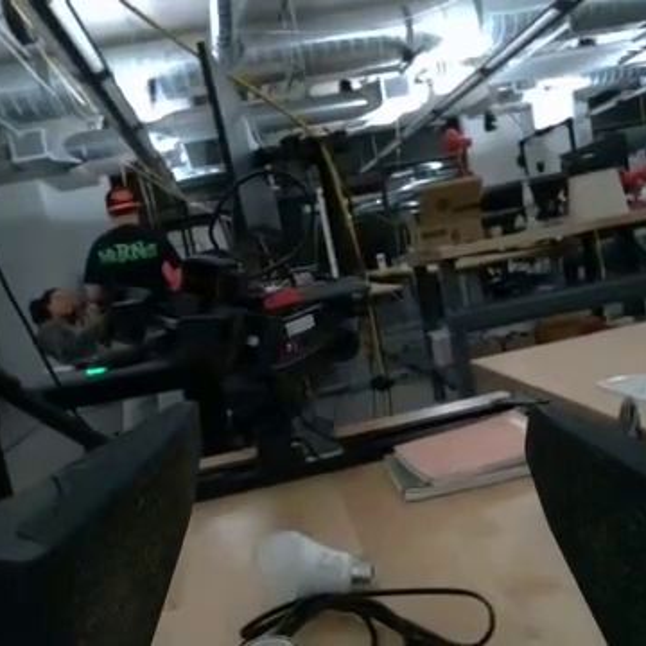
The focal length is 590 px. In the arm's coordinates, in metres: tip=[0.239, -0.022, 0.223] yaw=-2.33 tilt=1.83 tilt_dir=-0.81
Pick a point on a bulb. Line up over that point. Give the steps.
Bulb: pixel (307, 567)
Where the gripper would land: below the image
Error right in the image ≈ -0.054 m
Error up in the image ≈ 0.333 m
Image right, in the arm's axes = (cos(yaw), sin(yaw)) = (cos(-2.33), sin(-2.33)) = (-0.688, -0.725)
Image up, in the arm's axes = (-sin(yaw), cos(yaw)) = (0.725, -0.688)
Move = error right × image right + error up × image up = -0.054 × (-0.688, -0.725) + 0.333 × (0.725, -0.688) = (0.279, -0.190) m
Goal = tip + move = (0.239, -0.022) + (0.279, -0.190) = (0.518, -0.212) m
Length of the move = √(0.279² + (-0.190)²) = 0.338 m
Lined up already (within 0.02 m)? 0.338 ≥ 0.02, so no
